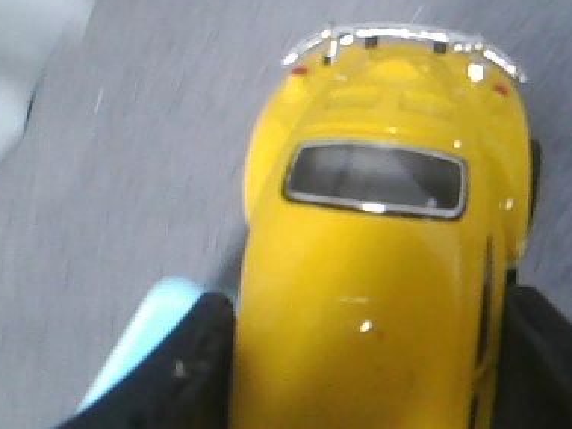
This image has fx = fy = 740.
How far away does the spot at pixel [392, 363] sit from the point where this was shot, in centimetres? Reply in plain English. In this image, the depth of the spot at pixel [392, 363] is roughly 9.7 cm.
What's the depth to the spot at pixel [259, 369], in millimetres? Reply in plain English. From the viewpoint of this photo, the spot at pixel [259, 369] is 99 mm away.
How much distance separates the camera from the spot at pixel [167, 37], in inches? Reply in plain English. Measured from the camera, the spot at pixel [167, 37] is 16.2 in away.
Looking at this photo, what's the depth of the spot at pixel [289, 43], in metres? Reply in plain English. Looking through the camera, the spot at pixel [289, 43] is about 0.374 m away.
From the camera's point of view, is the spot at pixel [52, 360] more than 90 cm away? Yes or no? No
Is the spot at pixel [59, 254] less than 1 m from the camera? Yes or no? Yes
